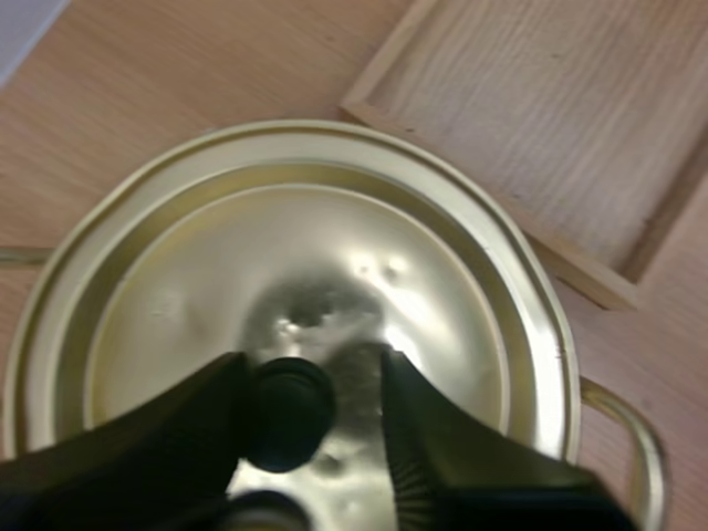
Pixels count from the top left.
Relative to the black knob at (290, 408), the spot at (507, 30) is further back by 9.4 centimeters.
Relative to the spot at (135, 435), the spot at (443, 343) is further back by 6.4 centimeters.
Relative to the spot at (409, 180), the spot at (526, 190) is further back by 7.0 centimeters.
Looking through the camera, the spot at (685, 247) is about 21.5 centimeters away.
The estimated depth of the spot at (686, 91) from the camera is 21.3 centimeters.
